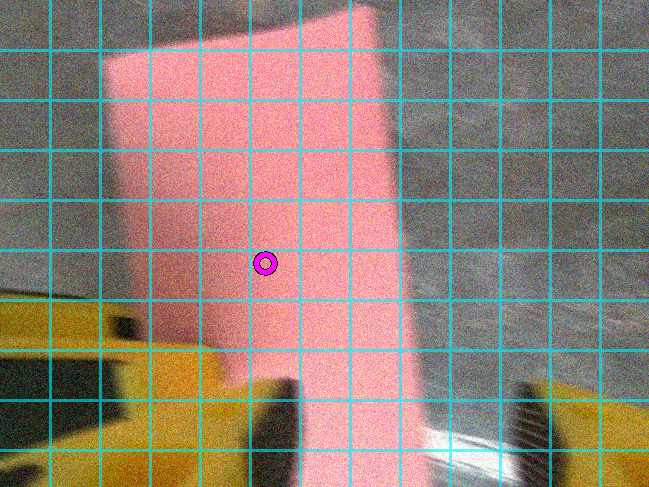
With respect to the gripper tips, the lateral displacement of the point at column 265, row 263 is 40 millimeters left.
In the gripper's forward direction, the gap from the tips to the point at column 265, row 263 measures 73 millimeters.
